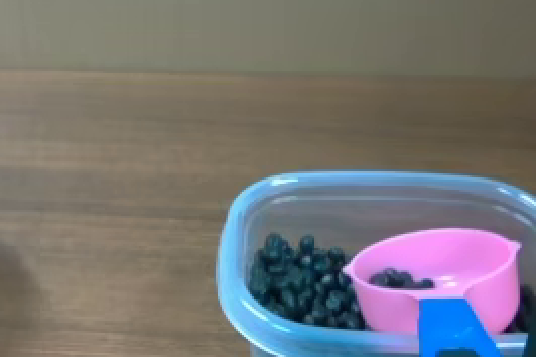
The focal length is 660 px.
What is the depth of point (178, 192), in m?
0.45
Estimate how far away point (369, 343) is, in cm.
23.6
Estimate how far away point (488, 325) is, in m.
0.27
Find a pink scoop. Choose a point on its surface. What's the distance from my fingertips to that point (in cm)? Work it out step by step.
Where the fingertips would meet: pixel (225, 331), depth ~ 9.5 cm
Pink scoop: pixel (460, 257), depth ~ 32.2 cm
Ahead = object depth - fingertip depth = 32.2 - 9.5 = 22.7 cm
Right of the fingertips ~ 11.6 cm
Down from the fingertips ~ 4.7 cm
Distance = sqrt(ahead**2 + right**2 + down**2) = sqrt(22.7**2 + 11.6**2 + 4.7**2) = 25.9 cm
